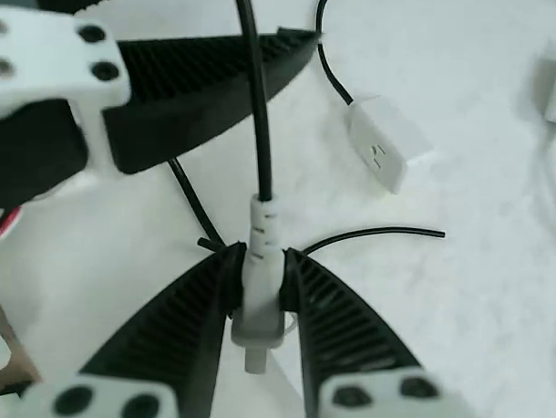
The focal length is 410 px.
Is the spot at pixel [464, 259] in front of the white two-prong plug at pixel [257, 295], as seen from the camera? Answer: No
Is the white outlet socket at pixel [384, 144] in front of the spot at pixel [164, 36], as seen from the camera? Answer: Yes
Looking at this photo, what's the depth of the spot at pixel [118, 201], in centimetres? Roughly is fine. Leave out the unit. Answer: 23
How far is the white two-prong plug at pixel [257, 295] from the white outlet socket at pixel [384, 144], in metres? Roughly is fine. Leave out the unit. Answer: 0.11
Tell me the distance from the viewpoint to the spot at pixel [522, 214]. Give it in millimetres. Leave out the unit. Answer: 221
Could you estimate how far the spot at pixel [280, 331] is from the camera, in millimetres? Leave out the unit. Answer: 128
